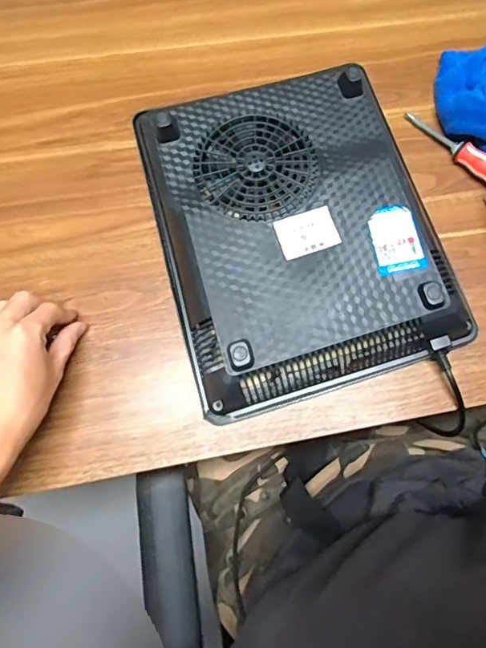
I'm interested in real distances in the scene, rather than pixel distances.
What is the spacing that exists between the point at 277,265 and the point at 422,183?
205 mm

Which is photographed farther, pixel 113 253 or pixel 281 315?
pixel 113 253

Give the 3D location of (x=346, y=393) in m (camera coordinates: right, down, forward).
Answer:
(0.101, 0.065, 0.483)

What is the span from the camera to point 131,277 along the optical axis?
1.697 ft

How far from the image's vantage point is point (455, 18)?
0.564 m

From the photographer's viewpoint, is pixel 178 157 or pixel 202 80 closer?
pixel 178 157

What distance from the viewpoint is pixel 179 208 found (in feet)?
1.566

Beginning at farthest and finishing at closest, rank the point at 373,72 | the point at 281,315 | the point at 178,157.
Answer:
the point at 373,72, the point at 178,157, the point at 281,315

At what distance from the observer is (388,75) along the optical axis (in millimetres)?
552

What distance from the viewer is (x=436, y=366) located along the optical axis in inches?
18.63

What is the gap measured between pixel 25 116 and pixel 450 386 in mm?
546

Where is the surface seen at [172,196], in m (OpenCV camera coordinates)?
(-0.070, -0.128, 0.484)

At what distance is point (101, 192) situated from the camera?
0.536 meters

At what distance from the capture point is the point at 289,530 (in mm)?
602

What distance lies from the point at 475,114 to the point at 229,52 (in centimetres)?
30.2

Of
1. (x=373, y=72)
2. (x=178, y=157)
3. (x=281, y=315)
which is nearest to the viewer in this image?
(x=281, y=315)

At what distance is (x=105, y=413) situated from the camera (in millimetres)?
497

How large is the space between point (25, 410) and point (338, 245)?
0.964 ft

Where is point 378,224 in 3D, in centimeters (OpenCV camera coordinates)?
(12.9, -9.5, 45.0)

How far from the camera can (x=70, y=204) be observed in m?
0.538

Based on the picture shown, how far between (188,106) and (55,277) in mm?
225

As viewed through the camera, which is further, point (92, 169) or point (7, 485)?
point (92, 169)

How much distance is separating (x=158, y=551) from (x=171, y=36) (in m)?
0.583
